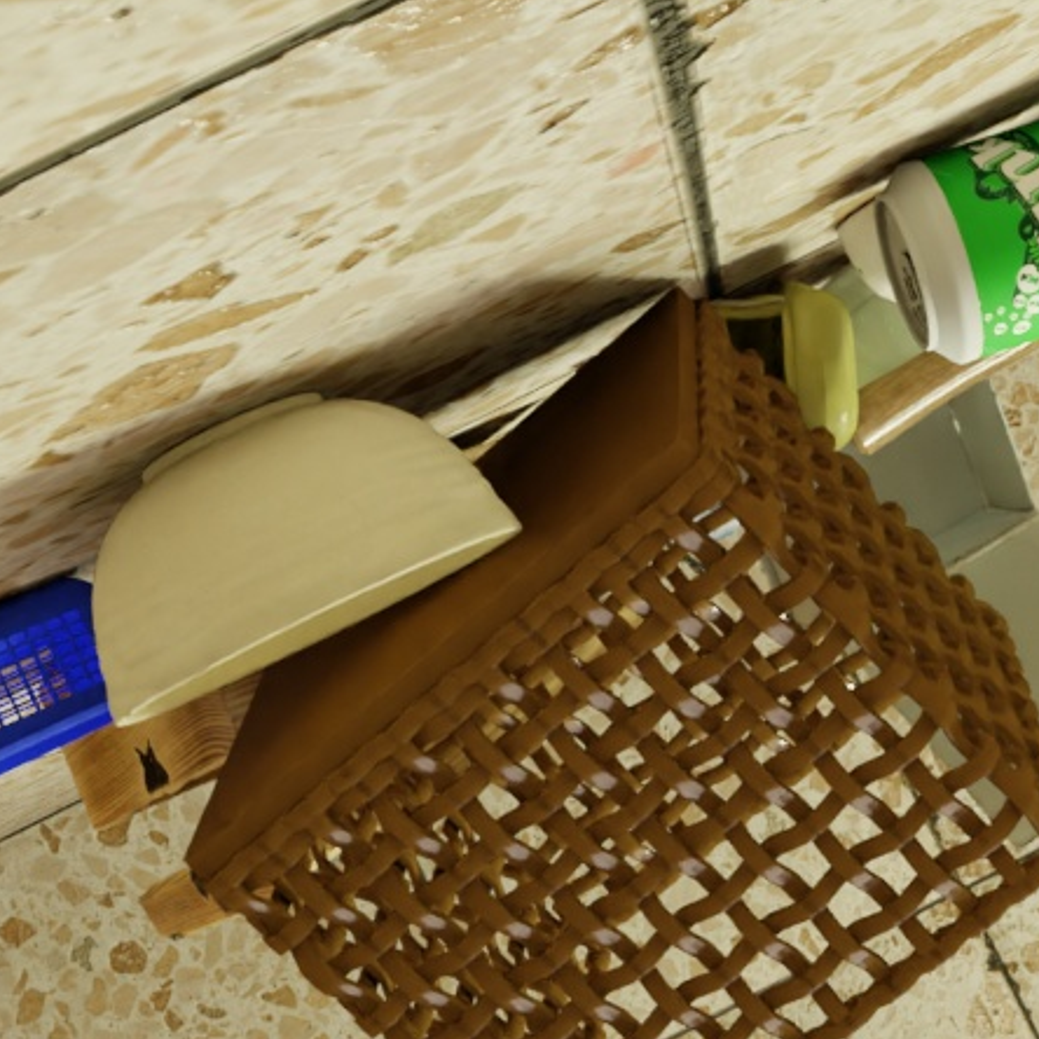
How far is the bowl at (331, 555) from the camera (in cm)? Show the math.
Endpoints: (98, 666), (483, 474)
Actual span ≈ 14.8 cm
Apparent span = √((483 − 98)² + (666 − 474)²) = 430 px
Focal length ≈ 2150 px
Depth = focal length × actual span ÷ apparent span = 2150 × 14.8 ÷ 430 = 74.0 cm
